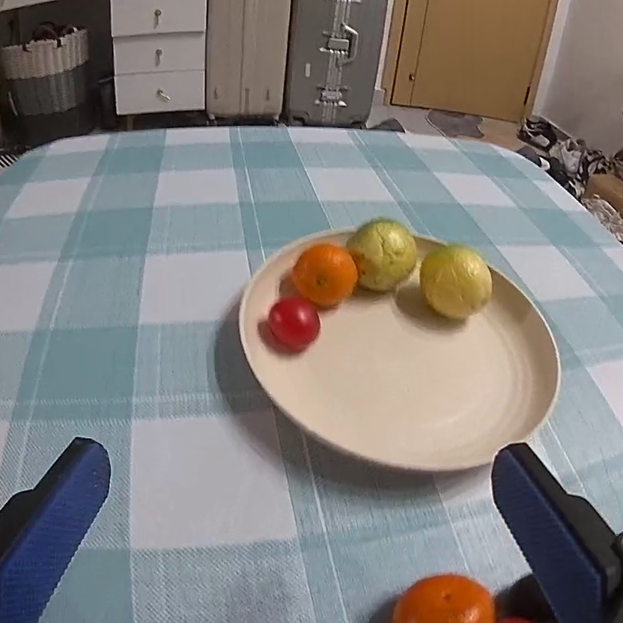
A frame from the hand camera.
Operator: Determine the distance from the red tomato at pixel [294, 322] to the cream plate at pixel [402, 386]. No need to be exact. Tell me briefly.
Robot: 8cm
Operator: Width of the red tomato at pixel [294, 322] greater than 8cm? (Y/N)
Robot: N.
